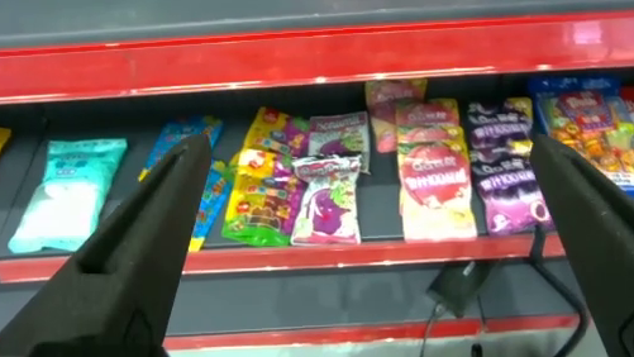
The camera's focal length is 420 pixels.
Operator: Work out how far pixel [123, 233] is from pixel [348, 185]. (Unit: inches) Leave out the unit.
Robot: 22.7
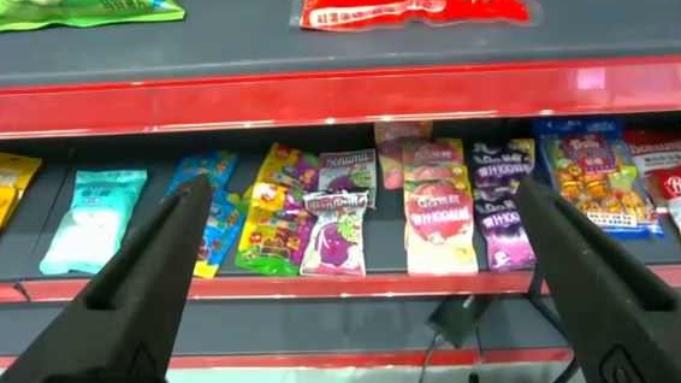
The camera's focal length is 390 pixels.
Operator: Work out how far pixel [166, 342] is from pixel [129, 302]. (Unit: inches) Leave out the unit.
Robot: 0.7
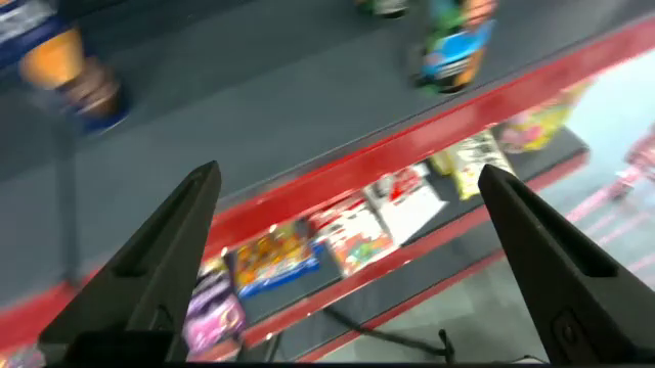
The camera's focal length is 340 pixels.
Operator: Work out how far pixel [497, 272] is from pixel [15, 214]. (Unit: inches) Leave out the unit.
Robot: 46.5
